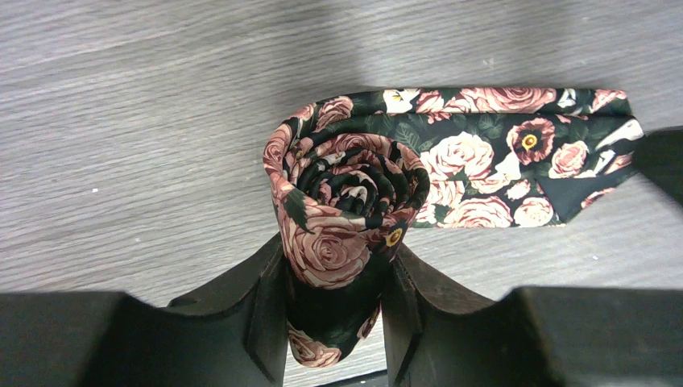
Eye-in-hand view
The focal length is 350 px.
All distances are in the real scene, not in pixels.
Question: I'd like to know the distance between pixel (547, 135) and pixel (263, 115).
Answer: Approximately 132 mm

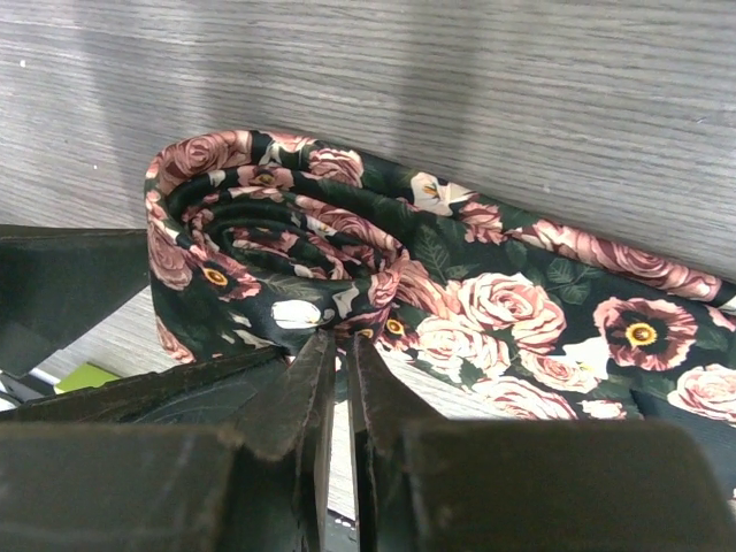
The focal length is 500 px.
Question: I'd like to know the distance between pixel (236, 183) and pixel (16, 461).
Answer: Approximately 128 mm

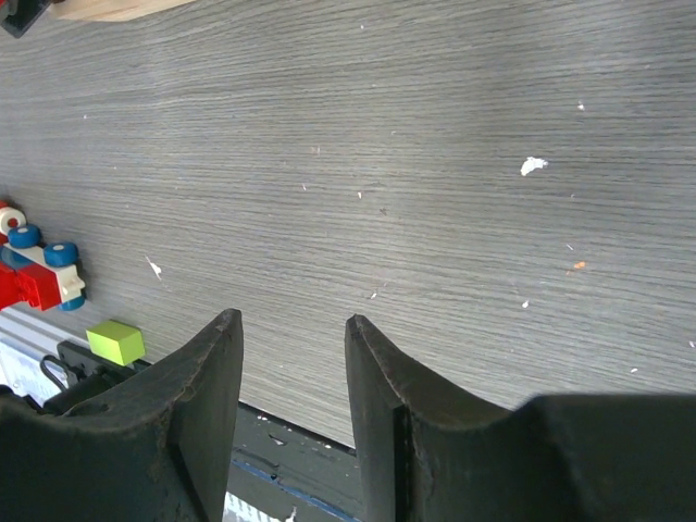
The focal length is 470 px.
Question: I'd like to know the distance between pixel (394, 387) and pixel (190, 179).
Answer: Approximately 258 mm

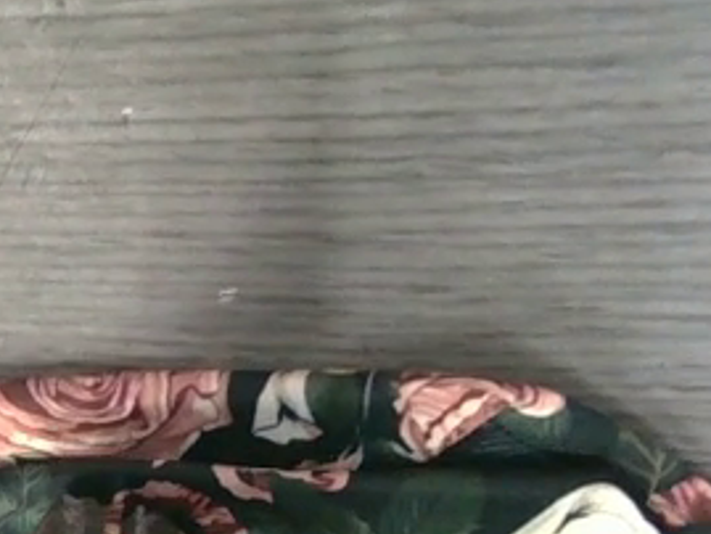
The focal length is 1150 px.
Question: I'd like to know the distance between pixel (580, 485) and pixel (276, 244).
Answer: Approximately 42 mm

